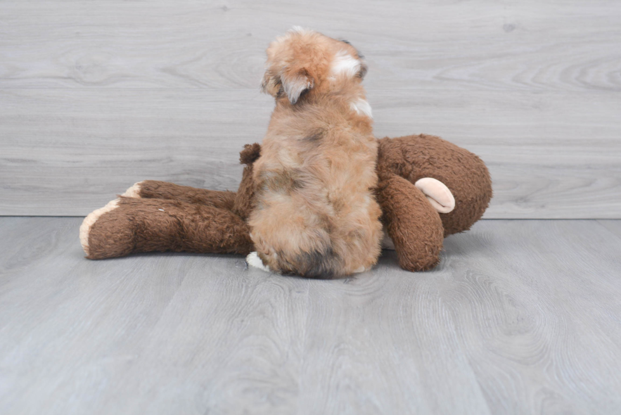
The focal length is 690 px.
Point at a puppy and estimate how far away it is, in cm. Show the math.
Pixel: (315, 163)
Edge pixels: (315, 31), (317, 277)
Size in the image = sqrt((317 - 315)**2 + (277 - 31)**2) = 246 px
Actual size ~ 24.6 cm
Distance = focal length * actual size / size in the image = 690 * 24.6 / 246 = 69.0 cm
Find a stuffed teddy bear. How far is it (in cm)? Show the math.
Pixel: (219, 217)
Edge pixels: (80, 229), (488, 188)
Size in the image = sqrt((488 - 80)**2 + (229 - 188)**2) = 410 px
Actual size ~ 44.3 cm
Distance = focal length * actual size / size in the image = 690 * 44.3 / 410 = 74.6 cm
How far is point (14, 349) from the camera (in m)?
0.580
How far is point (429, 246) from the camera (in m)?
0.719
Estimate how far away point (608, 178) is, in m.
0.927
